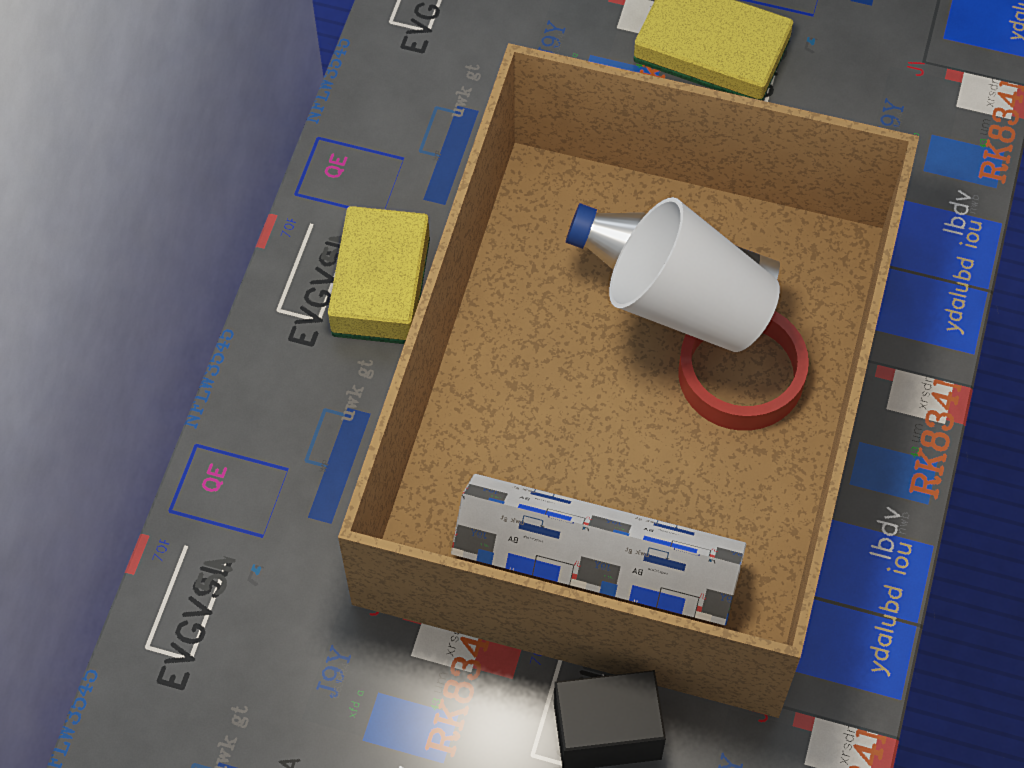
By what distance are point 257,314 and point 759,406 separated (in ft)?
1.230

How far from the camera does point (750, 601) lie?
1.412m

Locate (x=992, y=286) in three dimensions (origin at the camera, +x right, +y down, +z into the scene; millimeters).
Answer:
(357, -72, 1528)

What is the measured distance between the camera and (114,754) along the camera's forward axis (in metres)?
1.368

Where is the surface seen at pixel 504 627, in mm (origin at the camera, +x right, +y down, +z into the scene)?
(-5, 162, 1370)

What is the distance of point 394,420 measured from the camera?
1369 mm

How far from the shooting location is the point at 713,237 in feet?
4.511

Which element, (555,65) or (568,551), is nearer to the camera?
(568,551)

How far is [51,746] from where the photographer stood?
1901 mm

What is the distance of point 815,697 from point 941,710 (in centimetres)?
75.0

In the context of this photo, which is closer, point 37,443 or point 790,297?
point 790,297

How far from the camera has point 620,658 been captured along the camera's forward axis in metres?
1.361

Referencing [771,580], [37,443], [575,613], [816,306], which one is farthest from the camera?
[37,443]

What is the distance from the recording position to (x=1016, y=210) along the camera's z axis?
235.7 cm

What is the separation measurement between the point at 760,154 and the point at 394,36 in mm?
322

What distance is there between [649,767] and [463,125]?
1.727 ft

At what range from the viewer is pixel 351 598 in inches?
55.27

